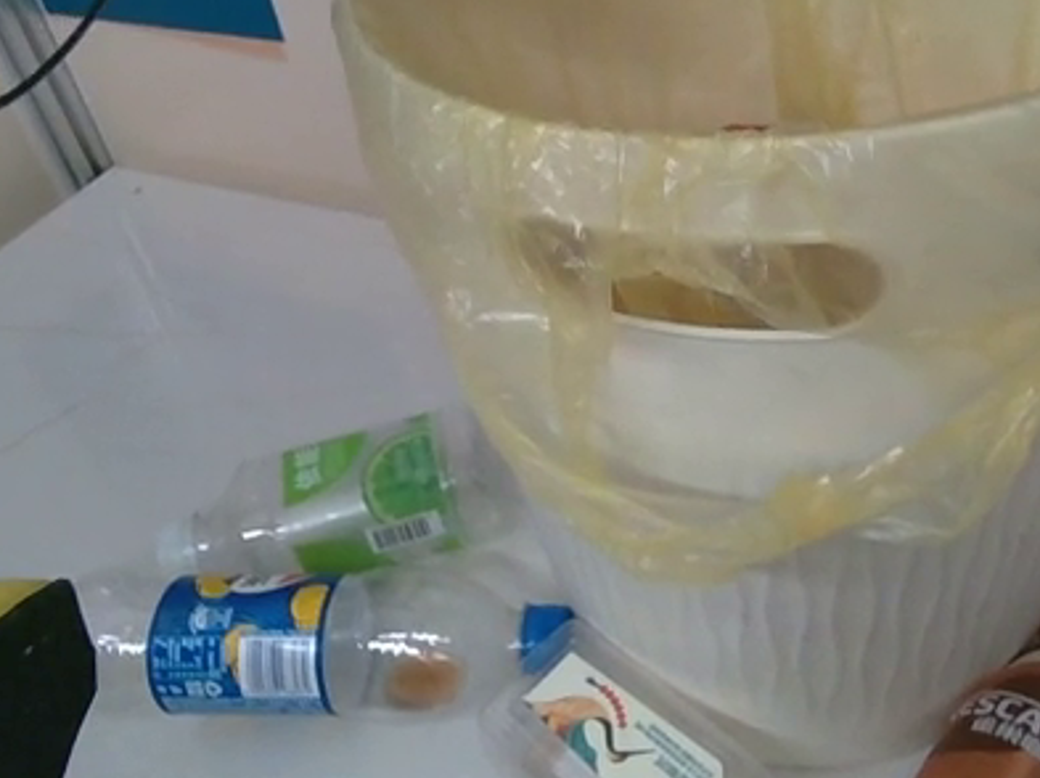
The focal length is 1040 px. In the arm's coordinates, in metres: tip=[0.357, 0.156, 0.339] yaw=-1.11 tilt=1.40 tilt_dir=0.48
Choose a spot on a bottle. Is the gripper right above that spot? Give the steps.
Bottle: at (400, 641)
Spot straight below the gripper: below the image
Gap right in the image ≈ -0.115 m
Gap up in the image ≈ 0.193 m
Image right, in the arm's axes = (cos(yaw), sin(yaw)) = (cos(-1.11), sin(-1.11)) = (0.445, -0.896)
Image up, in the arm's axes = (-sin(yaw), cos(yaw)) = (0.896, 0.445)
Move = gap right × image right + gap up × image up = -0.115 × (0.445, -0.896) + 0.193 × (0.896, 0.445) = (0.122, 0.189) m
Goal = tip + move = (0.357, 0.156) + (0.122, 0.189) = (0.479, 0.345) m
Length of the move = √(0.122² + 0.189²) = 0.225 m
Lined up (within 0.02 m)? 0.225 ≥ 0.02, so no
